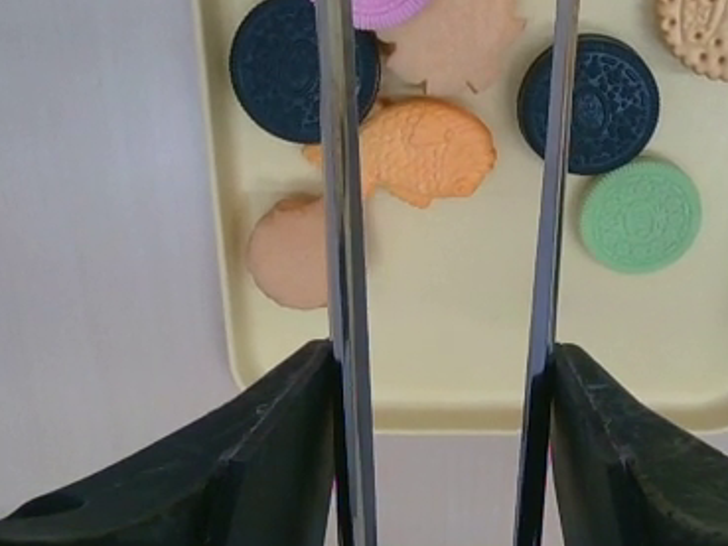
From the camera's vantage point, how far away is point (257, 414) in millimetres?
107

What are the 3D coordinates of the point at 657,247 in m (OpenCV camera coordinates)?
(0.107, -0.009, 0.269)

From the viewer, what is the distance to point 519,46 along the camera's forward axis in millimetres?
245

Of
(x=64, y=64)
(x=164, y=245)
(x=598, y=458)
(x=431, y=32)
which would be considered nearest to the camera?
(x=598, y=458)

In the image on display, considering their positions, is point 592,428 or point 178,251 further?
point 178,251

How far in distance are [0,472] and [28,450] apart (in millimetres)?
18

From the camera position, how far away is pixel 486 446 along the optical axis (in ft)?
1.072

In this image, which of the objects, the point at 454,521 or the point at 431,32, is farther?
the point at 454,521

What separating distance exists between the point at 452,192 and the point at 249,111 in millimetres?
69

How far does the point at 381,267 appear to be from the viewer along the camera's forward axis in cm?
28.8

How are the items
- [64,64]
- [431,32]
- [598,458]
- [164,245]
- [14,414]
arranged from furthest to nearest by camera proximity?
1. [14,414]
2. [164,245]
3. [64,64]
4. [431,32]
5. [598,458]

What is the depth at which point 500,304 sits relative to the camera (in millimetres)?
292

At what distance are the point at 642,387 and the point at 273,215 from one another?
0.163 m

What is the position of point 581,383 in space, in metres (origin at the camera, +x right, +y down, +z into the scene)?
(0.032, 0.016, 0.112)

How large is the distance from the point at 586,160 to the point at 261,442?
0.187 metres

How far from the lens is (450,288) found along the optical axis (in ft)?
0.950

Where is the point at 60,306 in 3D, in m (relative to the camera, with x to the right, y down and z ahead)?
(-0.112, 0.013, 0.307)

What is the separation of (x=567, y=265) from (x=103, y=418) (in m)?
0.197

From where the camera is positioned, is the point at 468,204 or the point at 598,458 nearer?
the point at 598,458

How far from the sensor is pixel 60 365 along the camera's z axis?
32.0 centimetres

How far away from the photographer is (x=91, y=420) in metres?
0.332

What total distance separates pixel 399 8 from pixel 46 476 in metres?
0.249

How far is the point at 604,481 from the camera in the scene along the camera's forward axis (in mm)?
79
